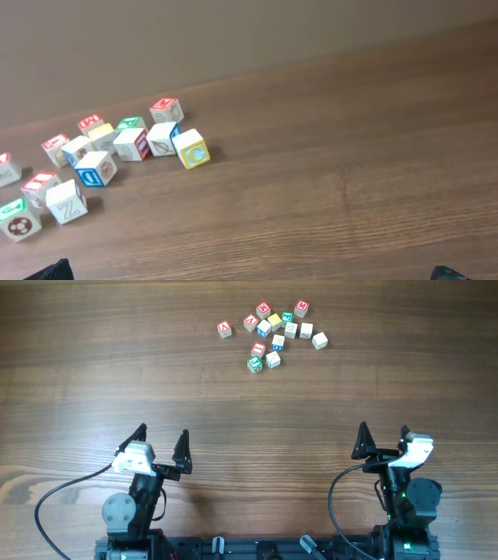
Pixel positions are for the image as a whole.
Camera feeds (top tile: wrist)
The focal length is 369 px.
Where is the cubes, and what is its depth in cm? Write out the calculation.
Position in the image: (95, 162)
Opposite edges: (88, 153), (105, 186)
Span in pixels = √((105 - 88)² + (186 - 153)²) = 37 px
Actual span ≈ 4.3 cm
Distance = focal length · actual span / span in pixels = 369 · 4.3 / 37 = 42.9 cm
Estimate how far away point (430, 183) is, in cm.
31.8
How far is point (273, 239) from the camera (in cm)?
30.6
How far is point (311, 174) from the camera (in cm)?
36.3
